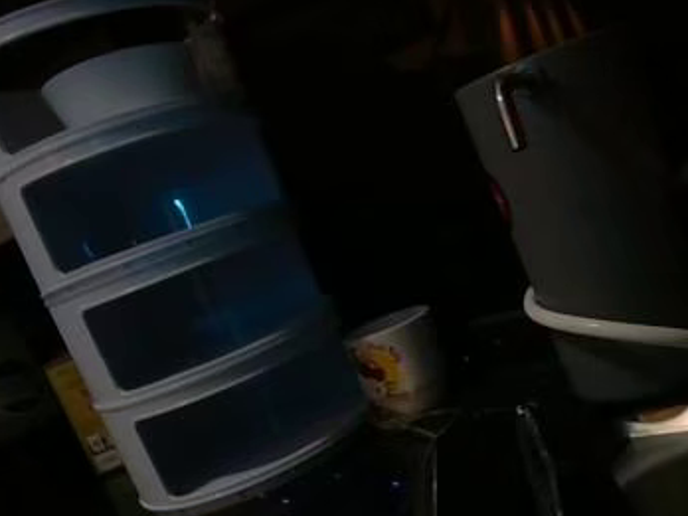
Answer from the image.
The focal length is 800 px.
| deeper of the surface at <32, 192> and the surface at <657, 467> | The surface at <32, 192>. |
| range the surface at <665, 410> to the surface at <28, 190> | 50.2cm. |
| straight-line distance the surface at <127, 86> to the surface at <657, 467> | 48.3cm. |
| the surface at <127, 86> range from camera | 65.8cm. |
